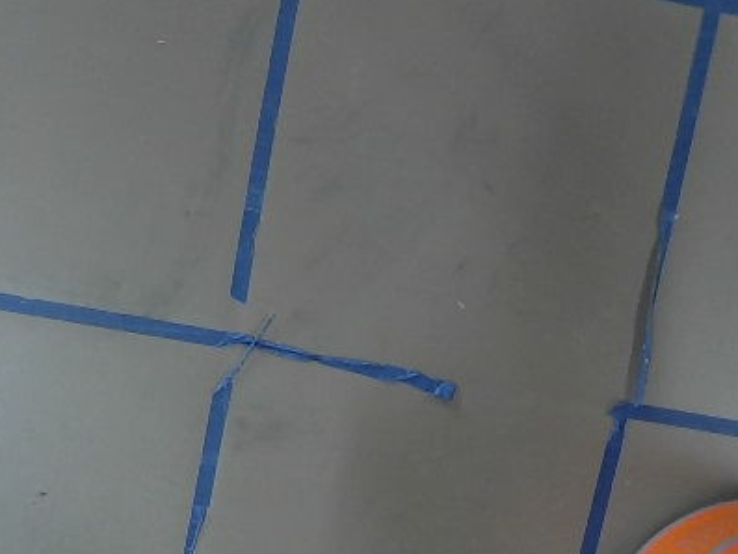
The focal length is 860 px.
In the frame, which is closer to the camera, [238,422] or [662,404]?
[238,422]

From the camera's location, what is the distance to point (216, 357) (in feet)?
1.612

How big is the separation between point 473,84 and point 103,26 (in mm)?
207

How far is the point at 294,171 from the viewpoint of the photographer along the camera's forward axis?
49.0 centimetres

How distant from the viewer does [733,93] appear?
520 mm

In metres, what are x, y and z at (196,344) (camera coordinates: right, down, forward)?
(-0.099, 0.039, 0.489)

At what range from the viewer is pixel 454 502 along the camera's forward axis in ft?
1.688

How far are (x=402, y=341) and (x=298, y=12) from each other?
193 mm

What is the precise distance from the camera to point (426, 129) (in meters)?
0.499

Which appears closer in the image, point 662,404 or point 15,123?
point 15,123

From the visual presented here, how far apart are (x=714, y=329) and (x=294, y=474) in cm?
26.2

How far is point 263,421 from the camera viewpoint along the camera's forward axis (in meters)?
0.497

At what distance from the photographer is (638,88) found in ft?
1.682

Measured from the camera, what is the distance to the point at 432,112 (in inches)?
19.62

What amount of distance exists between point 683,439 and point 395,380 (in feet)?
0.585

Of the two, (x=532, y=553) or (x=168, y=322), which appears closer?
(x=168, y=322)

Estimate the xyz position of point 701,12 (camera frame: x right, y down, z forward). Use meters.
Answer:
(0.185, -0.147, 0.515)

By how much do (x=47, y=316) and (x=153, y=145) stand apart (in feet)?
0.374

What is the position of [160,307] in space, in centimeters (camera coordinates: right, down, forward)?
(-11.9, 1.7, 48.5)

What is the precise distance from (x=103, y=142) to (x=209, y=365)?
0.138 meters

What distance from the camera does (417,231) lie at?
50.2cm
